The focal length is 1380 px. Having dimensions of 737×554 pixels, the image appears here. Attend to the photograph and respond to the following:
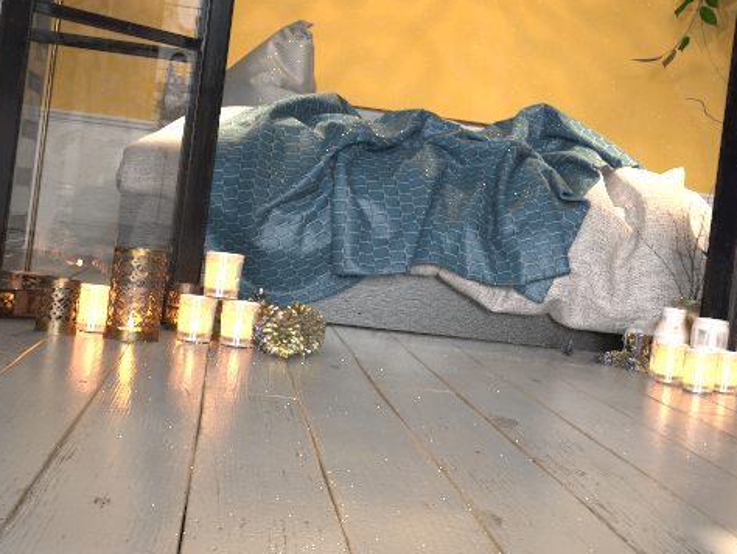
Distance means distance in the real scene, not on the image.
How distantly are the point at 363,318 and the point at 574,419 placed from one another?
147 centimetres

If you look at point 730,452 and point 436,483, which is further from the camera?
point 730,452

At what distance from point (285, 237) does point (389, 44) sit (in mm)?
2474

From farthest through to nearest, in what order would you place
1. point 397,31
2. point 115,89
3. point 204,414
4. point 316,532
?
point 397,31 → point 115,89 → point 204,414 → point 316,532

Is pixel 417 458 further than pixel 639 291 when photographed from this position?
No

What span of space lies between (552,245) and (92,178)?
131cm

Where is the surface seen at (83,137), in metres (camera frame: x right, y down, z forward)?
(-0.61, -0.30, 2.99)

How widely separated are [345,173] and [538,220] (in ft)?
1.79

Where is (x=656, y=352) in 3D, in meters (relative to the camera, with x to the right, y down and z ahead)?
(0.69, 0.18, 3.28)

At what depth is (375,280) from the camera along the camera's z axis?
385 cm

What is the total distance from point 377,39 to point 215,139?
2804 millimetres

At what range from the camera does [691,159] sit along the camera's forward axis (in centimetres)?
613

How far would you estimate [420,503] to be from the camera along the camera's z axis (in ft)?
5.08

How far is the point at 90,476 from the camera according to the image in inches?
59.5

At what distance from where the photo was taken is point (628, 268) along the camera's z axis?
3.79 m

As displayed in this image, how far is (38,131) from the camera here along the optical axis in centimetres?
290

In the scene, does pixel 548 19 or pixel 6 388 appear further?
pixel 548 19

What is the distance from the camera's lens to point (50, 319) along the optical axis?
2.89m

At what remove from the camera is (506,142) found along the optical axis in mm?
3932

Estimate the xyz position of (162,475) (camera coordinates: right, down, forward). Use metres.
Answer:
(-0.23, 0.22, 1.56)

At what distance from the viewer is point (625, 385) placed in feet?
10.3

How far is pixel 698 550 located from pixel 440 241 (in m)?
2.27

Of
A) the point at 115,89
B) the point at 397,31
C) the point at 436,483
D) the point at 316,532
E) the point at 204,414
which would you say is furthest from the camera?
the point at 397,31
